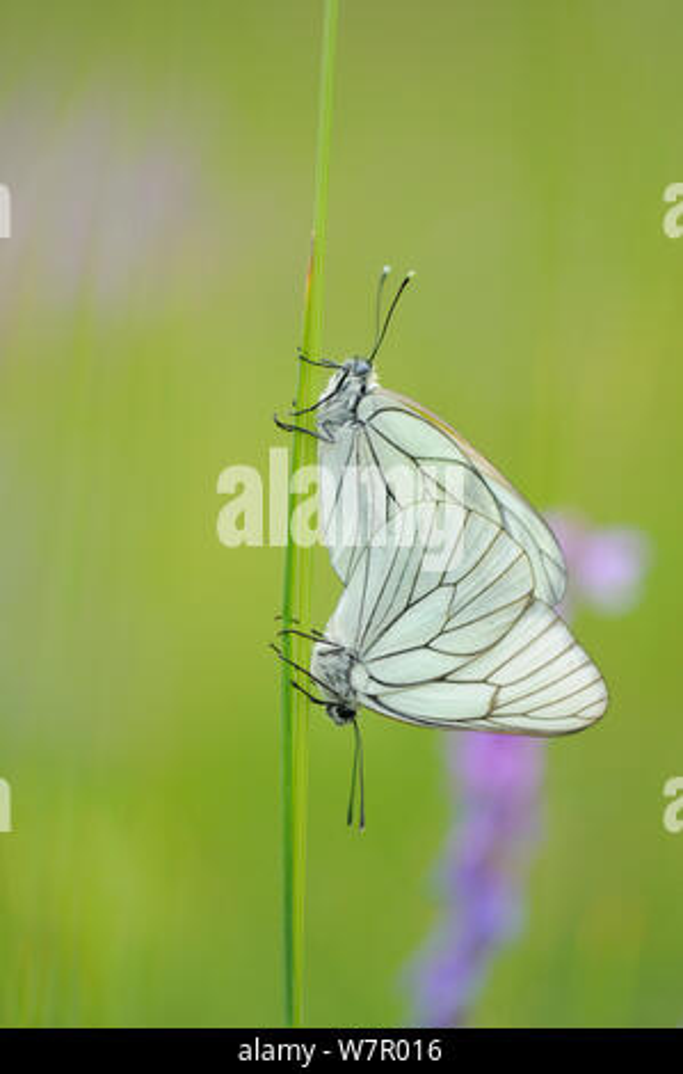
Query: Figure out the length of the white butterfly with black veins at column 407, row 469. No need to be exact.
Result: I make the white butterfly with black veins at column 407, row 469 about 0.04 m.
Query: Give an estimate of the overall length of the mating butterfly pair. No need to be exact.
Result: About 0.05 m, I think.
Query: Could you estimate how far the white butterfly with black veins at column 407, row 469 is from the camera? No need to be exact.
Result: The white butterfly with black veins at column 407, row 469 sits about 0.19 m away.
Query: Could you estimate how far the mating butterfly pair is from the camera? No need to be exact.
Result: Around 0.19 m.
